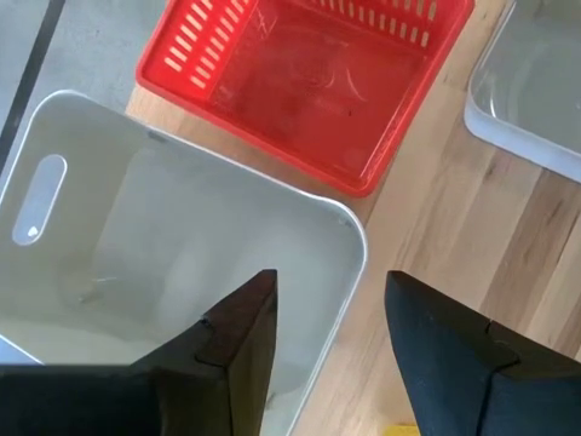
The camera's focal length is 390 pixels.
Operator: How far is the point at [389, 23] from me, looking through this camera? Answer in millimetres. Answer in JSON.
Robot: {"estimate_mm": 240}
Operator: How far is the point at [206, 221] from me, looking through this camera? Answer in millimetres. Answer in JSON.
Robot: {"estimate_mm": 278}
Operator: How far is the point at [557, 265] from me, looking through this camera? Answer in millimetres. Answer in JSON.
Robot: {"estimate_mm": 343}
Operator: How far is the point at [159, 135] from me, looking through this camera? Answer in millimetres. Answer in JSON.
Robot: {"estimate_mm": 246}
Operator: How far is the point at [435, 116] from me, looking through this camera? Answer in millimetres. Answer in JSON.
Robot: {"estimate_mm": 377}
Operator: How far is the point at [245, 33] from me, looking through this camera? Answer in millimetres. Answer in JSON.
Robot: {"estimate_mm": 275}
